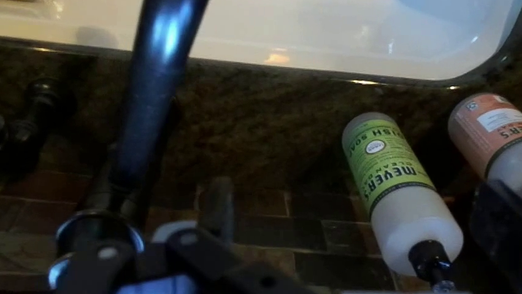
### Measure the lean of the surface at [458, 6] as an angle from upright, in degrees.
12°.

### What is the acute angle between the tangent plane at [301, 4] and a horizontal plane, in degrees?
76°.

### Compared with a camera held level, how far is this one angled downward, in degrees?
59°.

